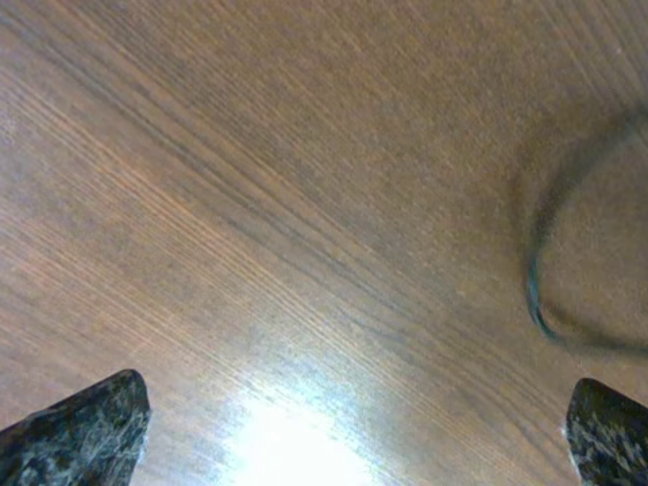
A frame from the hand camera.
1. Range to the point at <396, 342>, in centimetres?
23.7 cm
2. Which has more distance from the camera: the point at <559, 461> or the point at <432, 354>?
the point at <559, 461>
3. In terms of distance from the camera, by what margin does the point at <442, 412> exceed the point at <149, 330>, in centimetres?
3.9 cm
